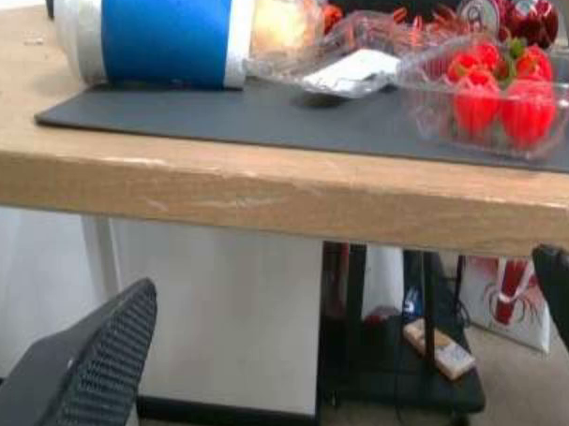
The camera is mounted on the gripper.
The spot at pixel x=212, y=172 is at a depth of 8.0 inches.
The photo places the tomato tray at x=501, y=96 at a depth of 8.0 inches.
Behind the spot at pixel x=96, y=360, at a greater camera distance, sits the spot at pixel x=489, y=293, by 49.6 inches.
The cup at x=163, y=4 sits 11.3 inches from the camera.
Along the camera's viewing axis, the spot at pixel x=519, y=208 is 7.4 inches out.
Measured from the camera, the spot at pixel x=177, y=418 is 42.2 inches away.
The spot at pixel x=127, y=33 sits 11.3 inches from the camera.
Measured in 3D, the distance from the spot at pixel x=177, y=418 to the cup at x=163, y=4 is 36.6 inches.
